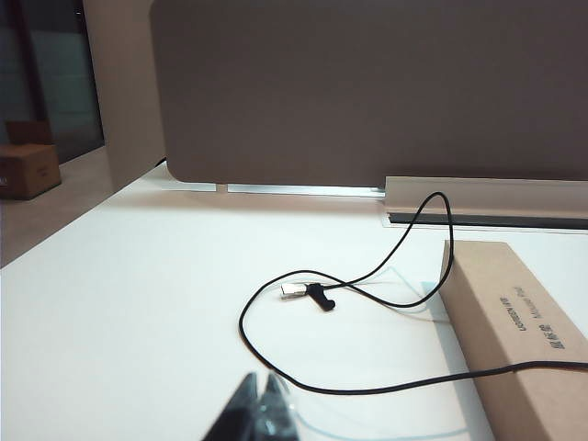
Operator: Do you think the surface at (143, 229) or the brown cardboard box at (514, 322) is closer to the camera? Reply in plain English.
Robot: Should be the brown cardboard box at (514, 322).
Operator: Do you think the surface at (509, 356) or the surface at (184, 236) is closer to the camera? Reply in plain English.
Robot: Should be the surface at (509, 356).
Operator: Do you think the surface at (179, 301) or the surface at (383, 115) is closer to the camera? Reply in plain English.
Robot: Should be the surface at (179, 301).
Operator: how about the surface at (526, 225), is it farther than 1600 millimeters from the camera
(Y/N)
Robot: N
Operator: Could you estimate how far the surface at (306, 206) is from the camera? Roughly is fine. Reply in plain English.
Robot: Estimated at 774 millimeters.
